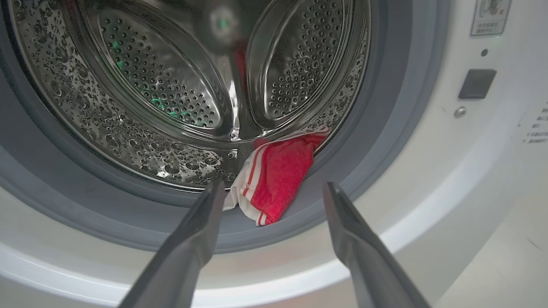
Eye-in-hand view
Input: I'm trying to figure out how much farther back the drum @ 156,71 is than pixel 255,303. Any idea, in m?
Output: Relative to the camera, the drum @ 156,71 is deeper than pixel 255,303 by 0.205 metres.
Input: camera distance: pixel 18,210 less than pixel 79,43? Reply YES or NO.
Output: YES
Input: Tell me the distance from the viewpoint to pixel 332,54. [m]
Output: Pixel 332,54 lies at roughly 0.468 metres from the camera.
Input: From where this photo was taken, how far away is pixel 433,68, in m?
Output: The distance from the camera to pixel 433,68 comes out to 0.155 metres.
